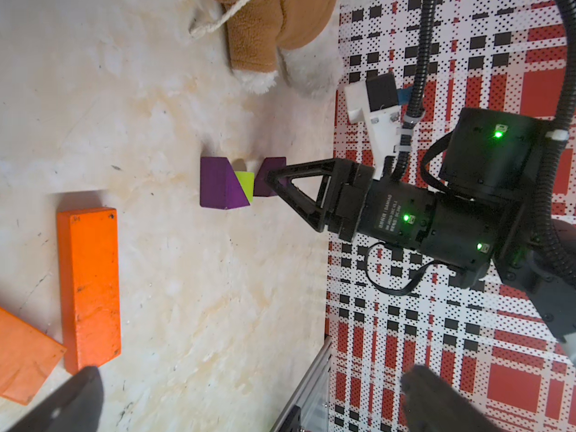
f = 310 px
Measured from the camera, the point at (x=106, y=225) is 0.172 metres away.
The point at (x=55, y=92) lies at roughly 0.149 metres from the camera.
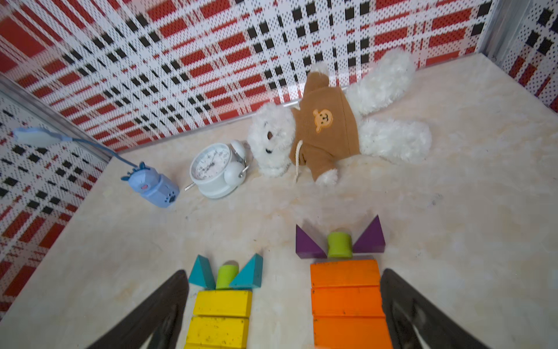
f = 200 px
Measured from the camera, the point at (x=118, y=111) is 0.628 metres away.
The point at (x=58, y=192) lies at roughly 0.622 metres from the camera.
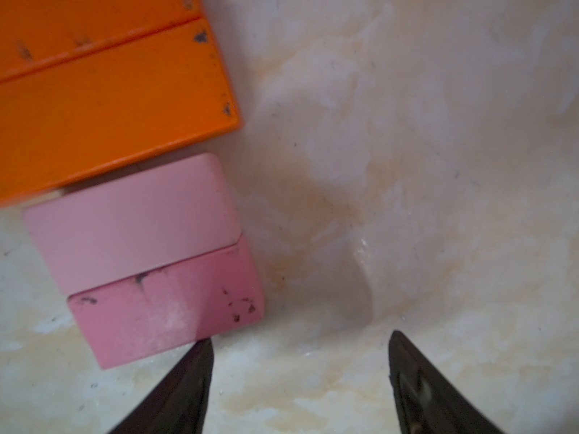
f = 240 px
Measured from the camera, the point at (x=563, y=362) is 0.125 metres away.
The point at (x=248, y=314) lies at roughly 0.091 metres from the camera.
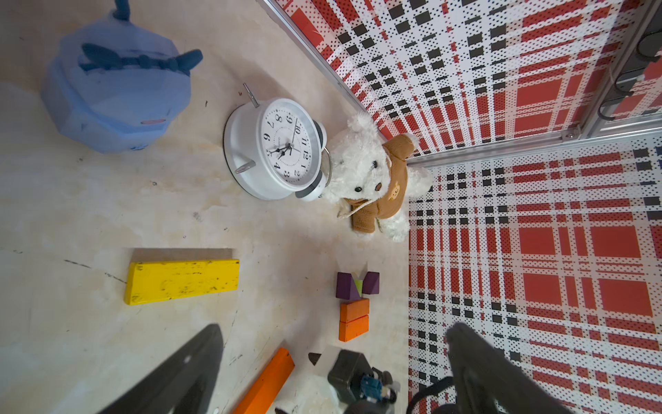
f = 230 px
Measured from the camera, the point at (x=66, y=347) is 0.157 metres away.
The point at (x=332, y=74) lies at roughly 0.481 metres from the camera.
